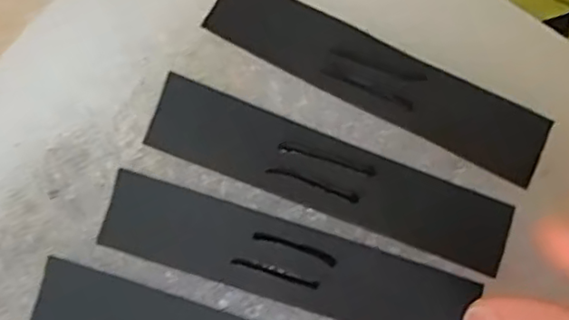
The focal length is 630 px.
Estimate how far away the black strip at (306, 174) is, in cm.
21.3
